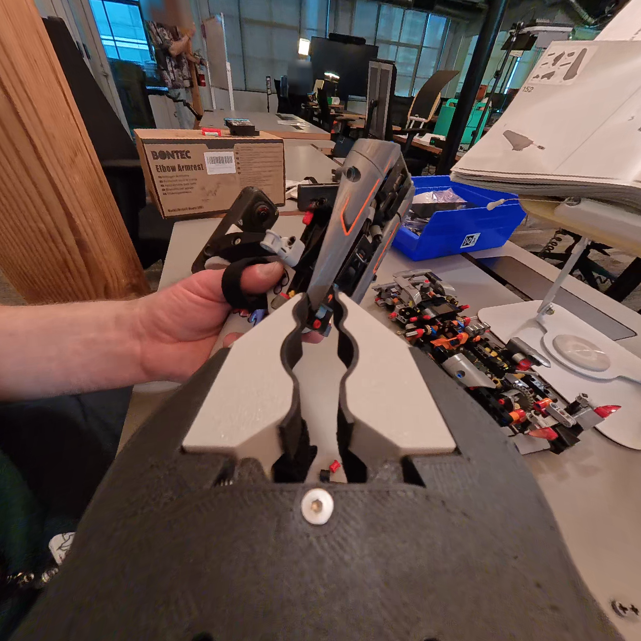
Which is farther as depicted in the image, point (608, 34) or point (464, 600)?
point (608, 34)

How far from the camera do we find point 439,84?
8.112ft

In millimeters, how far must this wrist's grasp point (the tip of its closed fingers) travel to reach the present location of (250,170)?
577

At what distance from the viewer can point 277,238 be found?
0.495 ft

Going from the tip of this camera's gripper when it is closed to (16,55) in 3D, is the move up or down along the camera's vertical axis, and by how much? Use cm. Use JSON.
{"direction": "up", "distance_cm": 34.3}

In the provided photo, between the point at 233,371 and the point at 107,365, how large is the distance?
0.185 meters

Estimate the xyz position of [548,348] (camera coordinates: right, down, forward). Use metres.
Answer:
(0.304, 0.037, 0.359)

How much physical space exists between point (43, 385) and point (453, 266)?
23.51 inches

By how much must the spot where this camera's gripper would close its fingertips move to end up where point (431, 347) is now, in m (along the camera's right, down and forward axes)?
(0.140, 0.049, 0.189)

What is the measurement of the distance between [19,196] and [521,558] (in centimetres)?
68.7

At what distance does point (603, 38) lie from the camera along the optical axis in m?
0.340

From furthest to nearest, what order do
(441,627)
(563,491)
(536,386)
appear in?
(536,386)
(563,491)
(441,627)

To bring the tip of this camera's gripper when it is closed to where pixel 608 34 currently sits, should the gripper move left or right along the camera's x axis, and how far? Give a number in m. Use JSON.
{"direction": "right", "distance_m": 0.363}

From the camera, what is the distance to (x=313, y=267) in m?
0.158

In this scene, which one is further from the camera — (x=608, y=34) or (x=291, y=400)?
(x=608, y=34)

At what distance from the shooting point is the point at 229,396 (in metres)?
0.075

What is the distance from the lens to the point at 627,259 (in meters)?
2.106

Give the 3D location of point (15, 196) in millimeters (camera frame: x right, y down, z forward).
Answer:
(-487, -198, 430)

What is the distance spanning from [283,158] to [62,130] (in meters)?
0.389

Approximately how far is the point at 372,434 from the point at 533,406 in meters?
0.297

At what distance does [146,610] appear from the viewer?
38mm

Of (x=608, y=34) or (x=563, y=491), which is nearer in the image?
(x=563, y=491)

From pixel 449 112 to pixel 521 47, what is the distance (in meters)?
0.974

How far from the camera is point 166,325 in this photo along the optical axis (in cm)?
20.8

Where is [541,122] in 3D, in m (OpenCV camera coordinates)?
(0.272, -0.245, 0.331)

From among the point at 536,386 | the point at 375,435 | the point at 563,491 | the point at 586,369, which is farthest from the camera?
the point at 586,369

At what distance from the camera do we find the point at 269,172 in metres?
0.627
